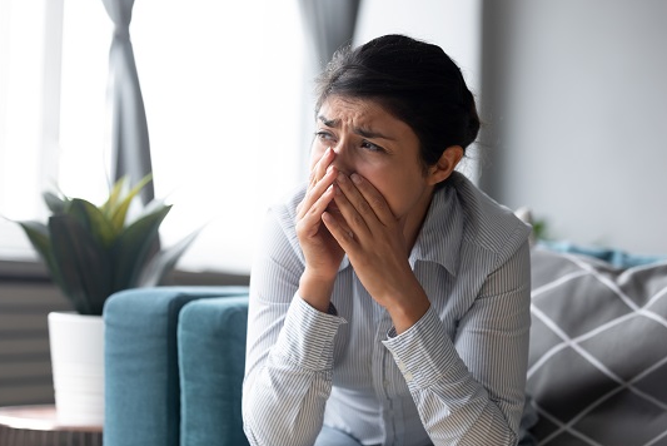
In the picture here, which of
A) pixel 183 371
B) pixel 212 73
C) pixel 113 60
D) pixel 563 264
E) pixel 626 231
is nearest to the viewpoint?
pixel 183 371

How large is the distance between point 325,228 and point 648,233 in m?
2.94

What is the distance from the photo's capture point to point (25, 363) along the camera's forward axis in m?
2.42

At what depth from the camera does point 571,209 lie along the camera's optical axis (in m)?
4.21

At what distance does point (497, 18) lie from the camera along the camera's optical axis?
455cm

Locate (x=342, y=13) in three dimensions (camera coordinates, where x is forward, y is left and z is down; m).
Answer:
(3.54, -0.03, -0.80)

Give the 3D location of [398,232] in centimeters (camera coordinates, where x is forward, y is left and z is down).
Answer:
(138, -10, 1)

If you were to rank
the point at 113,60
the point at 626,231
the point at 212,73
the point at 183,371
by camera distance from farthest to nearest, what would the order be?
1. the point at 626,231
2. the point at 212,73
3. the point at 113,60
4. the point at 183,371

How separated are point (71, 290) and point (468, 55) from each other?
2.98 m

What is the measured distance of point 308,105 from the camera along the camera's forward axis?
369 centimetres

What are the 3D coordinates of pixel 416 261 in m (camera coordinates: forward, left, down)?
(1.49, -0.13, 0.06)

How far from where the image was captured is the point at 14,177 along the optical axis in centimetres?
265

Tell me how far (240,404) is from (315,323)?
0.33 meters

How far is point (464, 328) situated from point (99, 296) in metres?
0.85

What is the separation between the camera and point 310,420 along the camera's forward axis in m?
1.34

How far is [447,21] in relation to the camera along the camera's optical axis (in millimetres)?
4413

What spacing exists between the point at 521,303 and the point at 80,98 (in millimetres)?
1804

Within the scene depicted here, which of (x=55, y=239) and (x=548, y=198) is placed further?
(x=548, y=198)

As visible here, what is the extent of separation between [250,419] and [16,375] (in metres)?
1.23

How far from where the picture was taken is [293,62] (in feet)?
11.9

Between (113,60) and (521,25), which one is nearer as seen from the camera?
(113,60)

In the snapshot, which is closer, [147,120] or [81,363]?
[81,363]

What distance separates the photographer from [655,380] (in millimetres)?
1683
